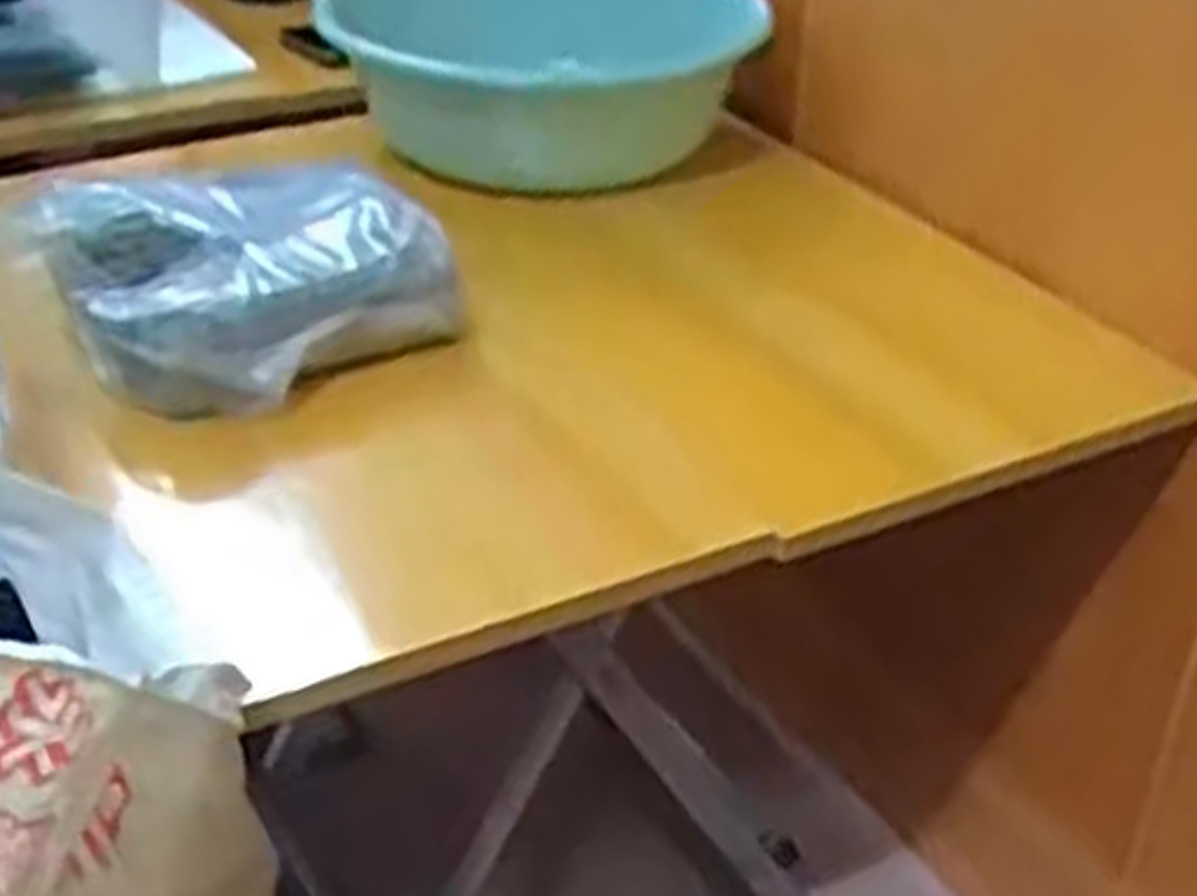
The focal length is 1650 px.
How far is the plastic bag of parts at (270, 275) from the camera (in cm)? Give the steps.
Edge pixels: (61, 305), (460, 277)
Actual span ≈ 23.6 cm
Span in the image = sqrt((460 - 61)^2 + (305 - 277)^2) = 400 px
Depth = focal length * actual span / span in the image = 1650 * 23.6 / 400 = 97.3 cm
